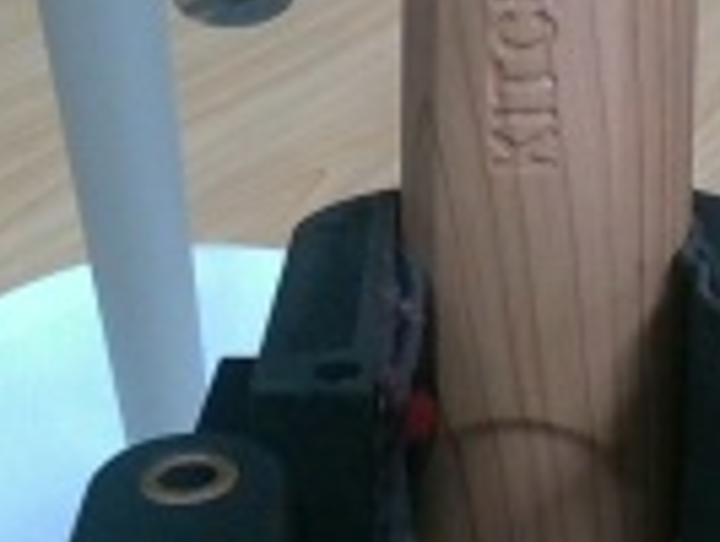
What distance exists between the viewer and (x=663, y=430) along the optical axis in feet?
0.317

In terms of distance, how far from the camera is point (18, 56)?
0.439m

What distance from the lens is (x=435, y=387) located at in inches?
3.83

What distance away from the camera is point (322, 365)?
0.260ft

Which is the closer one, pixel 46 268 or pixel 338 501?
pixel 338 501

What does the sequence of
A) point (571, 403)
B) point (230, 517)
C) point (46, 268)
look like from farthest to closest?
point (46, 268)
point (571, 403)
point (230, 517)

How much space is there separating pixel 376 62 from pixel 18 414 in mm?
194

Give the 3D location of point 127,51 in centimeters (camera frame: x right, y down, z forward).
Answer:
(-3.6, -3.4, 18.3)

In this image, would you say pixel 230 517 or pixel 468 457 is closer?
pixel 230 517

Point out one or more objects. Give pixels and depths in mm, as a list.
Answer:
- wooden handle (549, 121): 93 mm

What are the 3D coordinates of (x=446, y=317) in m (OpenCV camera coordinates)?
(0.007, 0.004, 0.097)

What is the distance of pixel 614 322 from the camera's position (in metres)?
0.095

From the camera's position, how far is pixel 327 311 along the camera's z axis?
0.284ft

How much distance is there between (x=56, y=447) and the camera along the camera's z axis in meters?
0.321

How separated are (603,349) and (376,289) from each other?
2.0 cm

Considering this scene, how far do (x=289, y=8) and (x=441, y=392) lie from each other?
38.9cm

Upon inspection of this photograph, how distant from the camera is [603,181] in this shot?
9.4 centimetres
